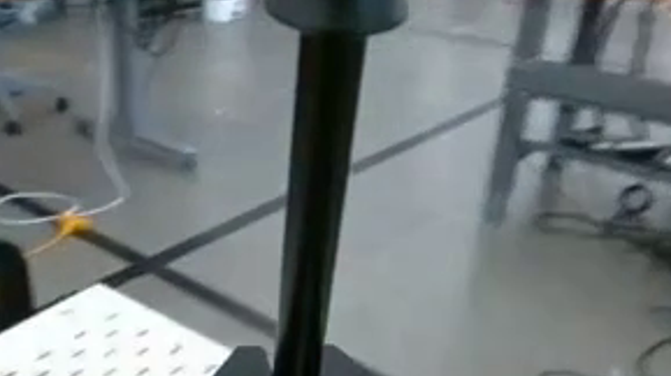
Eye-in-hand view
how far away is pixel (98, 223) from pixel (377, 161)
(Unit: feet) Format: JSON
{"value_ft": 3.9}
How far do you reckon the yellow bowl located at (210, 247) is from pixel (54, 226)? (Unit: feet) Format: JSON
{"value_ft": null}
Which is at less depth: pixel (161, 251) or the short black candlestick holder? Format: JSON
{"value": "short black candlestick holder"}
